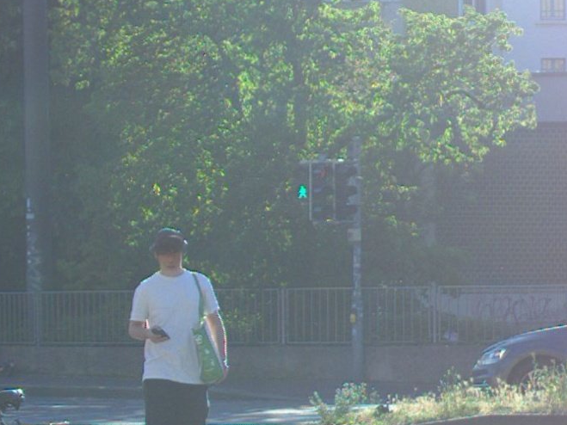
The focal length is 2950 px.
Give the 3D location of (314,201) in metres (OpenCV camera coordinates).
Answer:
(0.46, -0.16, 43.31)

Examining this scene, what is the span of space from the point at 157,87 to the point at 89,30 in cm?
798

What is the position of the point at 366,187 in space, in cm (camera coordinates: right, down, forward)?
(116, -36, 4161)

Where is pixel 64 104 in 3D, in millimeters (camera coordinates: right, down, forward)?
(-3548, -1739, 48190)

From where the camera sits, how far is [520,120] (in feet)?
151

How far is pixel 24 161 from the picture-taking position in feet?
169

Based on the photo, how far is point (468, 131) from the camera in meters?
50.7

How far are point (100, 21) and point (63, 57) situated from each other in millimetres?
2973

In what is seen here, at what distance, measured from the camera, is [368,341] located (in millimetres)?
43286

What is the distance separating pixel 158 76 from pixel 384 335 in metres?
6.79

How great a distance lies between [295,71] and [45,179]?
7.66 metres

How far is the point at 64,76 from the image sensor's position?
48.3 metres

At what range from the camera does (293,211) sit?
4536 cm

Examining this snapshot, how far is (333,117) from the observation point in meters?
43.9

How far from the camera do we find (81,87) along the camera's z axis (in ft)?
177

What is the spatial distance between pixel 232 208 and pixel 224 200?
0.30 meters

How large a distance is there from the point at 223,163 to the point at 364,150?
217cm

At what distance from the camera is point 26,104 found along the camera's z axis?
50570mm
